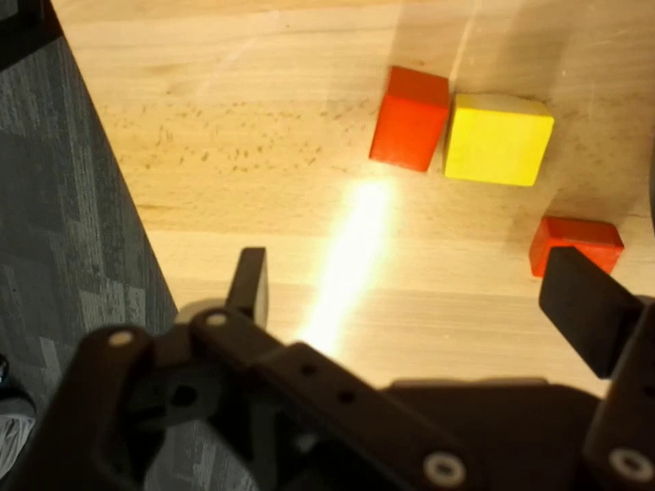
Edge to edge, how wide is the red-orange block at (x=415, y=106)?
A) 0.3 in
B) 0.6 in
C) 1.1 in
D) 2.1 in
C
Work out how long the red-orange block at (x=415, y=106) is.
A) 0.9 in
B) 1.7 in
B
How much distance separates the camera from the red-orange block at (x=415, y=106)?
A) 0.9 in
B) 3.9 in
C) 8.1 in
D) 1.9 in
C
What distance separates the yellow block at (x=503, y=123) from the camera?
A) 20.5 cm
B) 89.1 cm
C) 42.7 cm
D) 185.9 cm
A
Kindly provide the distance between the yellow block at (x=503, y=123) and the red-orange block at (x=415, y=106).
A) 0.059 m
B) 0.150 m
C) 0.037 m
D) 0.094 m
C
